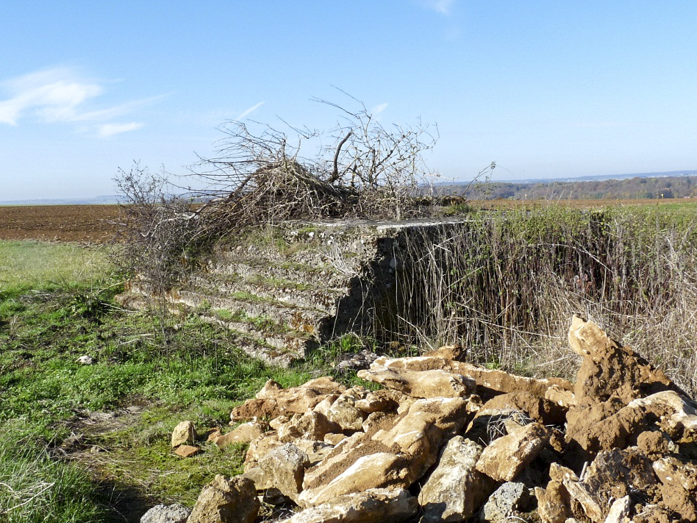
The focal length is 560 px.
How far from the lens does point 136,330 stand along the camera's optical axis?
7418mm

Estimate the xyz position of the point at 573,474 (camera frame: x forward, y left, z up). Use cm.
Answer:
(283, -113, -107)

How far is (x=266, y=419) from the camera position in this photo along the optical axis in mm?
4710

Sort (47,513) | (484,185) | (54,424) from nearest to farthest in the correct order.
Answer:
(47,513), (54,424), (484,185)

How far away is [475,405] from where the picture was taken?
3942 millimetres

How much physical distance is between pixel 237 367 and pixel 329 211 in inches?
134

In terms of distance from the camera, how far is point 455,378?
407 centimetres

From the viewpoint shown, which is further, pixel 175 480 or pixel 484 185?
pixel 484 185

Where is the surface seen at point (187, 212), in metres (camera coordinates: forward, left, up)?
(9.58, 2.75, 0.83)

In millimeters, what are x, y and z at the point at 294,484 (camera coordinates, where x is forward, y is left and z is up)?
(3298, 319, -1306)

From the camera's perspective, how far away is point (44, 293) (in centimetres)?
900

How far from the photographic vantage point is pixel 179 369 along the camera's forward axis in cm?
619

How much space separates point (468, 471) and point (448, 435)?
15.2 inches

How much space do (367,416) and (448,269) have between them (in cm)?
288

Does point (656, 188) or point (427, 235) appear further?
point (656, 188)

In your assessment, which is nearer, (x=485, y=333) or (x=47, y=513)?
(x=47, y=513)

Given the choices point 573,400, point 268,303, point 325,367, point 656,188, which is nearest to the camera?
point 573,400

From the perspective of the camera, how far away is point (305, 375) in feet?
19.1

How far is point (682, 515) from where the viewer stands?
261 centimetres

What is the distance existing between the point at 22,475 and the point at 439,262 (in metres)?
4.82

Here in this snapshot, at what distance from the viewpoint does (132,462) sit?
420 cm

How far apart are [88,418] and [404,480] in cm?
333

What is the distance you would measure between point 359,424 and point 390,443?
0.73m
